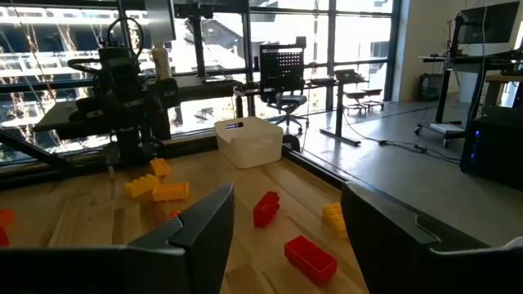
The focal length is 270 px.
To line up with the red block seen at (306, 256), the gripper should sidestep right.
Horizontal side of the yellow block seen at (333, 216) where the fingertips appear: left
